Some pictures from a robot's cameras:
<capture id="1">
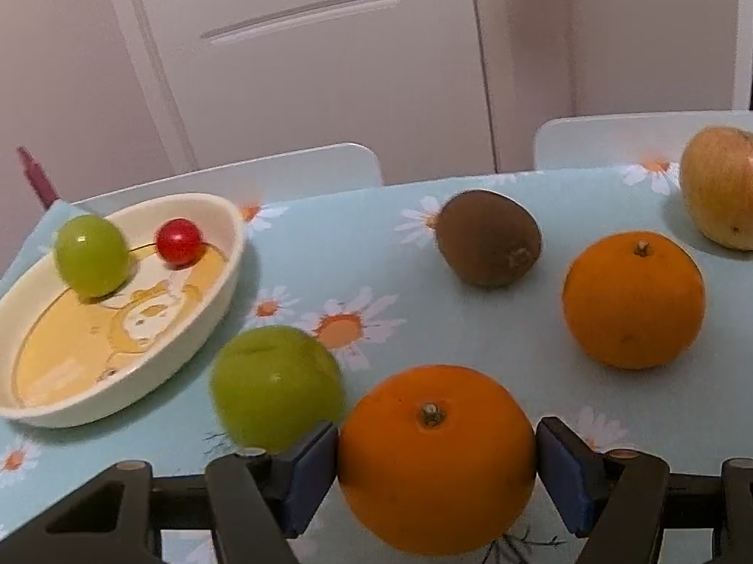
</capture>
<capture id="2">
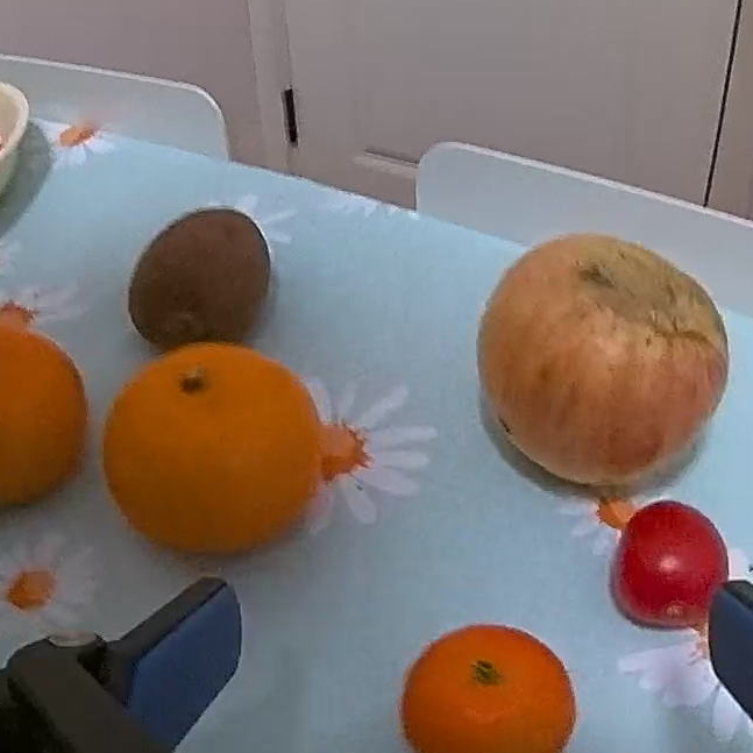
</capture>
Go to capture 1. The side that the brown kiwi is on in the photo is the right.
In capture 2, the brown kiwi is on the left.
